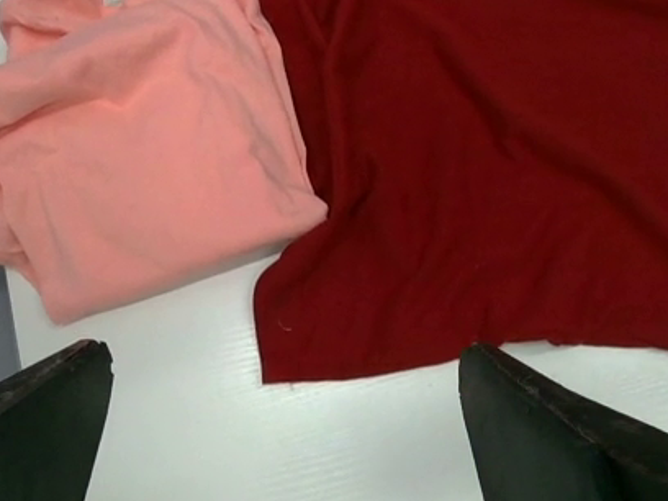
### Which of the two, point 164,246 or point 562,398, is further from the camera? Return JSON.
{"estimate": "point 164,246"}

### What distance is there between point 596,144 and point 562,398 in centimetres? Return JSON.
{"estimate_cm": 37}

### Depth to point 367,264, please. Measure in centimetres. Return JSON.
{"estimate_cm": 44}

